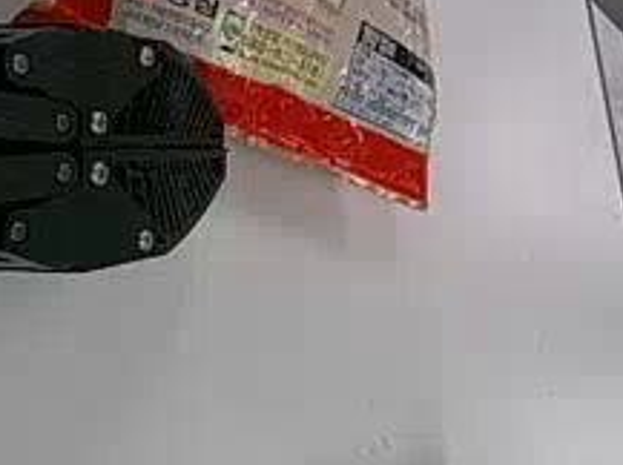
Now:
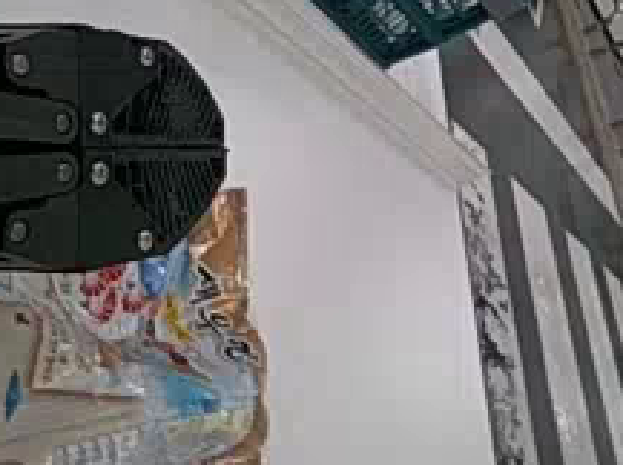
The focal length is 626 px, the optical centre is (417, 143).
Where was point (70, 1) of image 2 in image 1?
out of view
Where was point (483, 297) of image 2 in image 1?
hidden
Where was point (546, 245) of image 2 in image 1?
out of view
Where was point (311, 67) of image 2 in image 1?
out of view
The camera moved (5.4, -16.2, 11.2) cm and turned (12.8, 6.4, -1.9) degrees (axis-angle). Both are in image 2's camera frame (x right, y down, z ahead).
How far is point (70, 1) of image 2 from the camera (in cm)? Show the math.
Same point in image 1: out of view, so can't triangulate
Depth by eye ≈ 31.2 cm
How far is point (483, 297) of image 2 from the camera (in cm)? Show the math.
Same point in image 1: hidden, so can't triangulate
Depth by eye ≈ 261.7 cm
